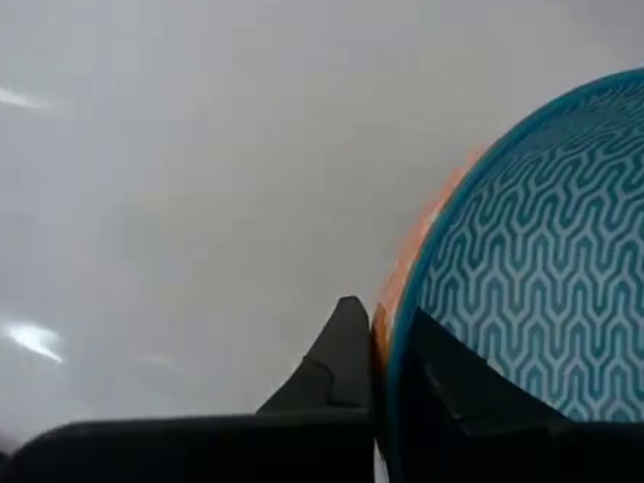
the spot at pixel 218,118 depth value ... 27.3 centimetres.
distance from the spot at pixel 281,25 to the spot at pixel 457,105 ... 10.5 centimetres.
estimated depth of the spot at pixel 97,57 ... 29.7 centimetres.
